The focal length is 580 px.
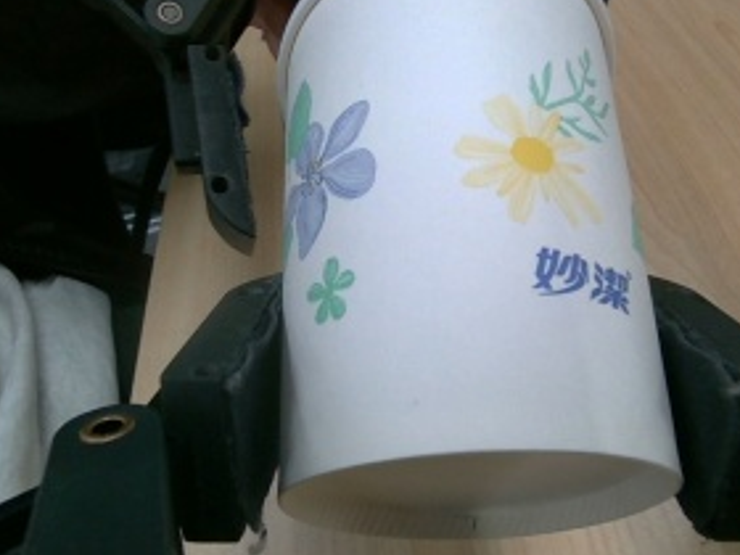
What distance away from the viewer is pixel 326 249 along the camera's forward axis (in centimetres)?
7.6

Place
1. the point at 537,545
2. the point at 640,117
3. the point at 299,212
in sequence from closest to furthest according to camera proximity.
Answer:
1. the point at 299,212
2. the point at 537,545
3. the point at 640,117

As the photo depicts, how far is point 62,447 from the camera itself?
6.4cm

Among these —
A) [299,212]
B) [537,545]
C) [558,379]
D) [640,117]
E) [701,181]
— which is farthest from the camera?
[640,117]

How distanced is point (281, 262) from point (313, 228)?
218 mm

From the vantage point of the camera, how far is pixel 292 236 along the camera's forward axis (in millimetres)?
85

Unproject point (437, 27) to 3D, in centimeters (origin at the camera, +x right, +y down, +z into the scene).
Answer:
(0.9, -3.4, 7.9)

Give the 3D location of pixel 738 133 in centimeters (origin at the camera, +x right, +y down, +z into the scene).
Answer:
(18.3, -7.2, 27.3)

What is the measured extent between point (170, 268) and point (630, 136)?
0.824ft

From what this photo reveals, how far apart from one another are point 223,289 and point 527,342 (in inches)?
9.69

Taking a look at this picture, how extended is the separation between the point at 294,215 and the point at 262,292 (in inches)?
0.52

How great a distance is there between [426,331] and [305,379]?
0.060 feet

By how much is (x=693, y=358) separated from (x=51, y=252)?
367 millimetres

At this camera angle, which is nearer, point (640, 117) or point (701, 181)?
point (701, 181)

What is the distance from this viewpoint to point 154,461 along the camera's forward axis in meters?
0.062

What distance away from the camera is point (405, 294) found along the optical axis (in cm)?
6.8

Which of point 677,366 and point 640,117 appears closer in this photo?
point 677,366

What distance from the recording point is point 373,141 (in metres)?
0.077

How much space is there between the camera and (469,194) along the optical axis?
0.070 m

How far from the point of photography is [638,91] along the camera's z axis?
31.0cm

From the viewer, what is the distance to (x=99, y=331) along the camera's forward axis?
322 millimetres

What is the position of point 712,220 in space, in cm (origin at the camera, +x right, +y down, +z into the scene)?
(15.3, -2.5, 24.6)
